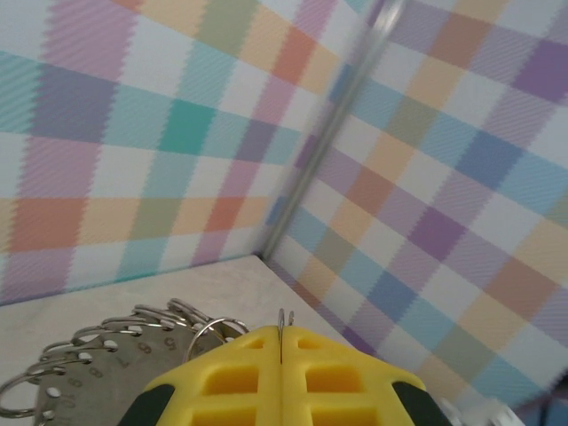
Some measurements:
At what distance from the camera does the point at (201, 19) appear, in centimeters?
I'd estimate 48.3 cm.

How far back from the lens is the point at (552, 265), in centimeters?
61.7 cm, roughly.

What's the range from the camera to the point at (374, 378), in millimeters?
Close to 65 mm.

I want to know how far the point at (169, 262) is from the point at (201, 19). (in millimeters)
It comes to 461 mm.

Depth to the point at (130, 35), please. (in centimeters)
Close to 42.8 cm.

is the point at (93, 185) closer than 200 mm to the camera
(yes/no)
No.

